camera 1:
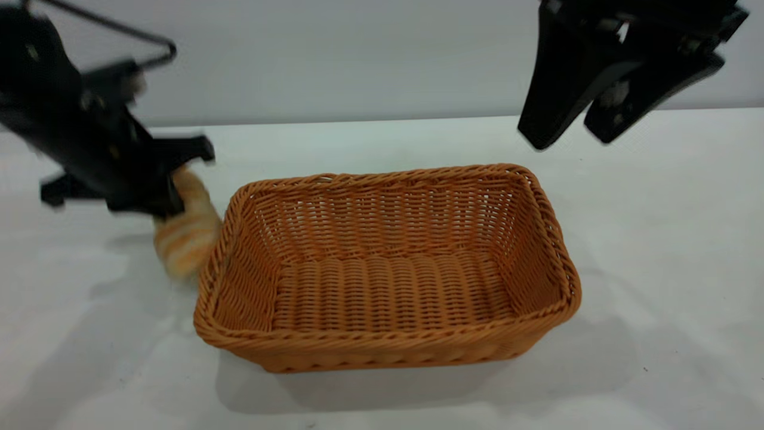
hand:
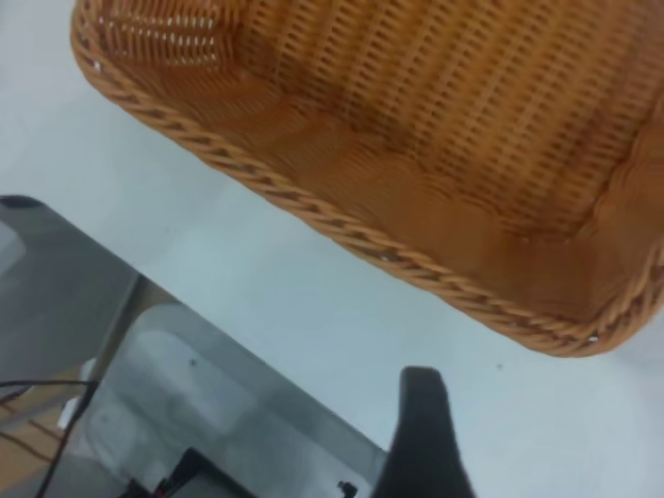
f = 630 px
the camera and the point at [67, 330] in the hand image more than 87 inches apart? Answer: nope
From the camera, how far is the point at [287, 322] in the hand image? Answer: 15.6 inches
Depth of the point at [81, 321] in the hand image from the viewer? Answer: 49.4 inches
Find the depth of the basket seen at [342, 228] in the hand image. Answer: 11.3 inches
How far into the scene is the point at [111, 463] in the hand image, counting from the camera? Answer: 32.0 inches
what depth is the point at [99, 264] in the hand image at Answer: 46.9 inches
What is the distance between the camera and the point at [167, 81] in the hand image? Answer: 12.6 inches
